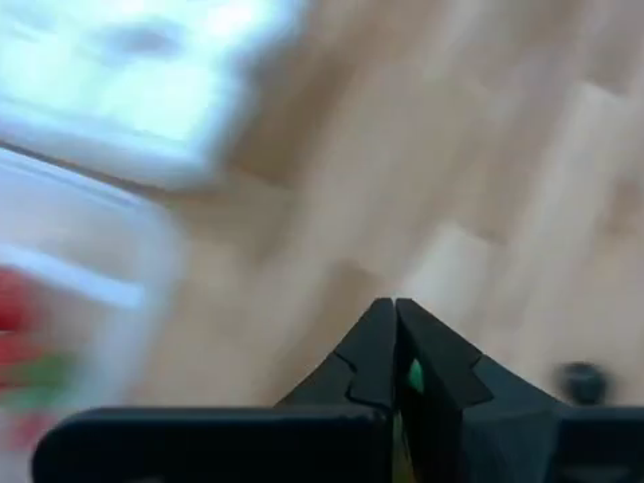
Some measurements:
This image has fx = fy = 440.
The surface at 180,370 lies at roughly 22 centimeters from the camera.
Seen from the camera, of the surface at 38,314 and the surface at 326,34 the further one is the surface at 326,34.
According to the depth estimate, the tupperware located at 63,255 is 23 centimeters from the camera.
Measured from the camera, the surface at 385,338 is 8 centimeters away.
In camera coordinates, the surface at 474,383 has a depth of 6 centimeters.
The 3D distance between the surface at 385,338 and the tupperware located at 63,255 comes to 21 centimeters.
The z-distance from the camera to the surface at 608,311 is 23 centimeters.
